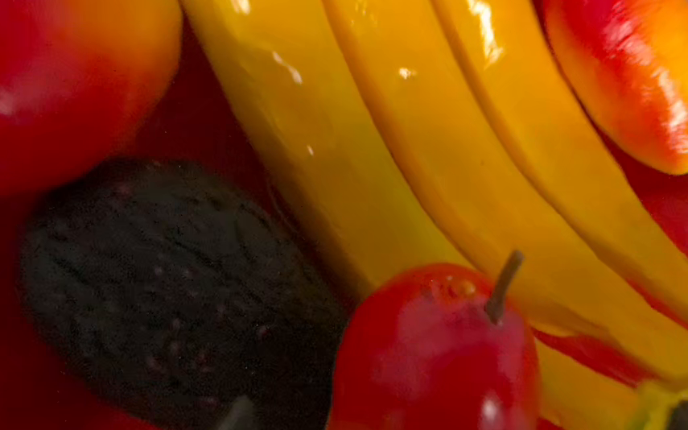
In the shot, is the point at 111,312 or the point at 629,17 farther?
the point at 629,17

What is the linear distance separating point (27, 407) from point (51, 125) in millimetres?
61

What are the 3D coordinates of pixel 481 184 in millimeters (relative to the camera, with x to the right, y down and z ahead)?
(42, -9, 158)

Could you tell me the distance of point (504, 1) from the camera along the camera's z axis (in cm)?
15.5

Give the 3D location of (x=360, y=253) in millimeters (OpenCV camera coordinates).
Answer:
(6, 9, 156)

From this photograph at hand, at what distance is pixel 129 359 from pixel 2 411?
32 millimetres

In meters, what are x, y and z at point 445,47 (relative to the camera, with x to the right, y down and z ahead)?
(0.031, -0.048, 0.157)

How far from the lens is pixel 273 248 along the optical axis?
0.137 meters

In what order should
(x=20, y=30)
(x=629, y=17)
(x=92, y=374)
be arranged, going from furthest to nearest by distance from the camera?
(x=629, y=17) > (x=92, y=374) > (x=20, y=30)

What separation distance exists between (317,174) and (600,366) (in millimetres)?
94

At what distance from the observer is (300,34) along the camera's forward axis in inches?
5.66

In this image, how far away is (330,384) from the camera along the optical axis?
5.59 inches

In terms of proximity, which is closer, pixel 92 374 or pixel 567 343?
pixel 92 374

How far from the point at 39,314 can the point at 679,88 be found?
0.579 feet

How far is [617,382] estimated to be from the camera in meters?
0.140

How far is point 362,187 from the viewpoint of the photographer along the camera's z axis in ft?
0.508

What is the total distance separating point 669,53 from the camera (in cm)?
15.0

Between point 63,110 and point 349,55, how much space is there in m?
0.072

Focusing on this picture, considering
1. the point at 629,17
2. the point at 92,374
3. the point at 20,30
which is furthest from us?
the point at 629,17

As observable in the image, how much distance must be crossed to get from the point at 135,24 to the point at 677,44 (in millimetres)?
152

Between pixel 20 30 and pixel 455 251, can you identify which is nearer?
pixel 20 30

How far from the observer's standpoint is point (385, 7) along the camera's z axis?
150 millimetres

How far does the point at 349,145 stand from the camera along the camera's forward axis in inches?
6.04
